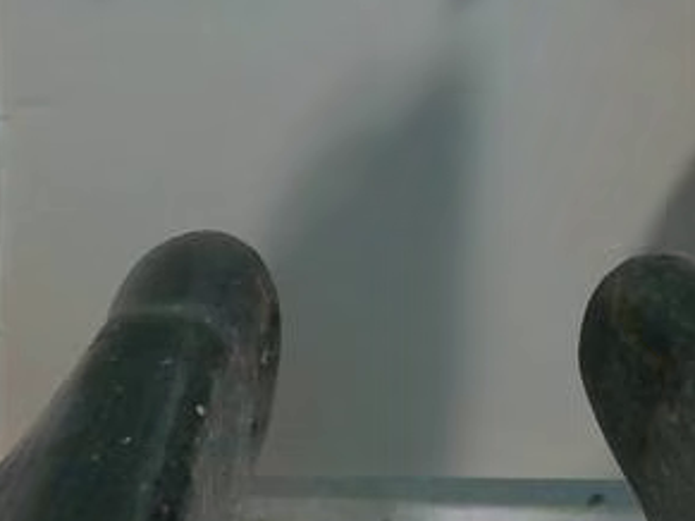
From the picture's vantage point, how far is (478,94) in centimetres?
19.1

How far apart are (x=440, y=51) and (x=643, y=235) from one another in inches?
2.43

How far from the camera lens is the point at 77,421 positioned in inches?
2.65

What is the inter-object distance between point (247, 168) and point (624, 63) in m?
0.079

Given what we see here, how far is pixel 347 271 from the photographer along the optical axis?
20.4 centimetres

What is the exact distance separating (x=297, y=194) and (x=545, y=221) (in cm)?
5.3

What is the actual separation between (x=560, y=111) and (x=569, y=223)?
0.083 feet

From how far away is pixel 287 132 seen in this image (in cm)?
19.0

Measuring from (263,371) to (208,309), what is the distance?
0.017m

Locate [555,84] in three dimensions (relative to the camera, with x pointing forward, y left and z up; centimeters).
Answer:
(19.2, -4.2, 3.5)

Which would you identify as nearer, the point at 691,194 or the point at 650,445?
the point at 650,445

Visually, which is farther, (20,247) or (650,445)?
(20,247)

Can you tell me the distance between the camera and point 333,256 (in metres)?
0.202

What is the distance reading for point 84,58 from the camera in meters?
0.181

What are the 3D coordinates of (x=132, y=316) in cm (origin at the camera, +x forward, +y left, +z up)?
(7.9, 1.8, -0.5)

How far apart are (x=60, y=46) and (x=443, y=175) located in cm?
7.9

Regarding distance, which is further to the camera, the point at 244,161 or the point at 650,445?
the point at 244,161

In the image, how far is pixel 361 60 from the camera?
186 millimetres

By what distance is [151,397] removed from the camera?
68 millimetres

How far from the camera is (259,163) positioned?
192mm

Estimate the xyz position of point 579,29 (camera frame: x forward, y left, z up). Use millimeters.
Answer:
(188, -46, 46)
